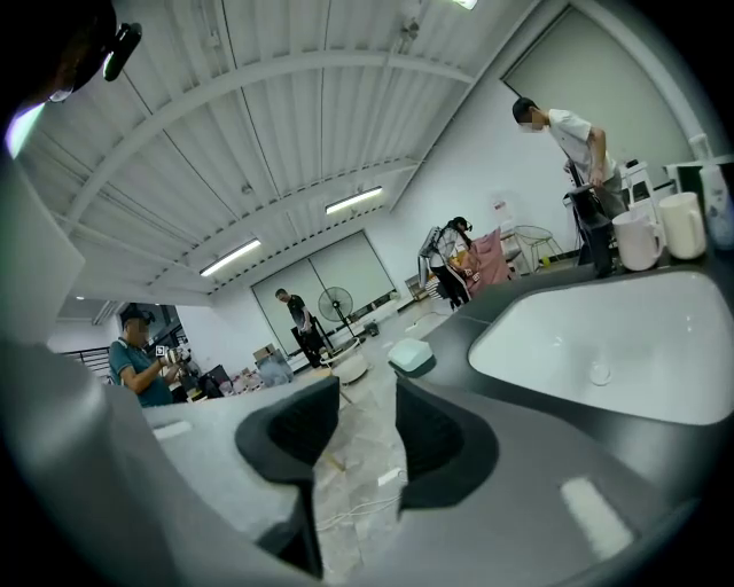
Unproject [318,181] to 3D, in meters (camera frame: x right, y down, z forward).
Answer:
(-0.836, -1.823, 2.462)

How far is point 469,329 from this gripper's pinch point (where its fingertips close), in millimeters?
379

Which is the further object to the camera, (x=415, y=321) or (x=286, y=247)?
(x=286, y=247)

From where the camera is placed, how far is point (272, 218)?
7.767 feet

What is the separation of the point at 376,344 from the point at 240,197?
319.3 cm

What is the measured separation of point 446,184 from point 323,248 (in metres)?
3.23

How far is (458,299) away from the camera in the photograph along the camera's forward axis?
2328mm

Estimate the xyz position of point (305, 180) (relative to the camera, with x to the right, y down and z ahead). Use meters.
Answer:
(-0.977, -1.730, 2.277)

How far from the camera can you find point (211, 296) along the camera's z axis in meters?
3.55

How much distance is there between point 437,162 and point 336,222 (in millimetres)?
2773

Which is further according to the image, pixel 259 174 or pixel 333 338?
pixel 333 338

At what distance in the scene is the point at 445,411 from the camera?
0.214 feet

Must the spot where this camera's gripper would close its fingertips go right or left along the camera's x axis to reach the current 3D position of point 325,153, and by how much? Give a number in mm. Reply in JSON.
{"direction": "left", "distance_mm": 607}

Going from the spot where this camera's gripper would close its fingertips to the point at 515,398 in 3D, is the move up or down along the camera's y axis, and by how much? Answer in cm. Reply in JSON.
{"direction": "down", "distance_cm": 7.9}

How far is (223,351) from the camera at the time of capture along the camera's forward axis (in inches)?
139.81

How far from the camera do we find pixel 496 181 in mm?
2023

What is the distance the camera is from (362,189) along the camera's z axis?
134.09 inches

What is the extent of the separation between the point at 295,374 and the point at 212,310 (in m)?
2.73

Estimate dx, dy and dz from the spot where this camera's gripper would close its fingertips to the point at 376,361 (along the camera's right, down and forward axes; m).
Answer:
(0.108, 0.927, 2.287)

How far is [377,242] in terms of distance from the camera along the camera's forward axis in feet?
15.40

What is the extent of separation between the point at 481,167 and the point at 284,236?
3.98 metres

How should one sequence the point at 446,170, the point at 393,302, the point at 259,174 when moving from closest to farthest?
the point at 259,174
the point at 446,170
the point at 393,302

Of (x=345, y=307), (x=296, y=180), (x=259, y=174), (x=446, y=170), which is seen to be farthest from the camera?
(x=345, y=307)

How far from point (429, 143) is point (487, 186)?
131.8 cm

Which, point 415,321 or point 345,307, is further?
point 345,307

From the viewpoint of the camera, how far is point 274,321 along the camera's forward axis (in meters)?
4.03

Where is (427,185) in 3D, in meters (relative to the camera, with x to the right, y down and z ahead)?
(1.229, -2.329, 3.250)
